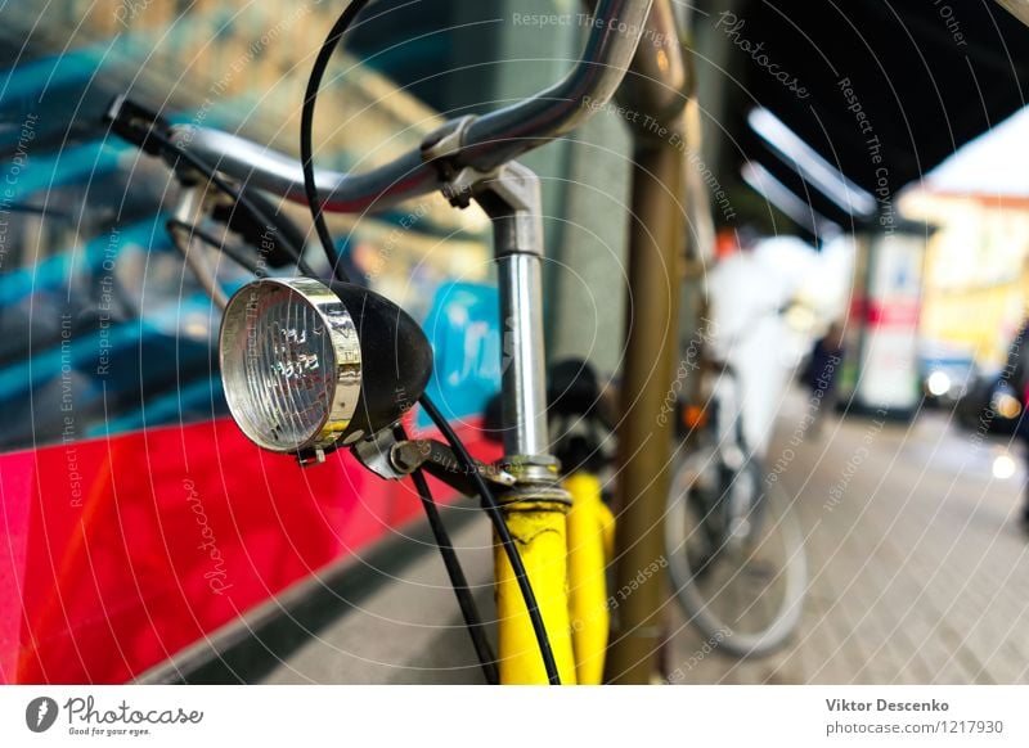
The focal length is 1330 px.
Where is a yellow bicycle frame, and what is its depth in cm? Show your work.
Location: (556, 585)
Edges: (543, 683), (574, 474)
Size in pixels = √((574 − 543)² + (683 − 474)²) = 211 px
True size ≈ 10.6 cm
Depth = focal length × true size / size in pixels = 1330 × 10.6 / 211 = 66.8 cm
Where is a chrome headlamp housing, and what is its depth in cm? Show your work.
Location: (319, 363)
Edges: (219, 357), (430, 368)
Size in pixels = √((430 − 219)² + (368 − 357)²) = 211 px
True size ≈ 8.7 cm
Depth = focal length × true size / size in pixels = 1330 × 8.7 / 211 = 54.8 cm
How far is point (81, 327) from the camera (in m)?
0.830
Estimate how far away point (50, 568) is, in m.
0.773
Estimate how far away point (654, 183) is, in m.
0.893
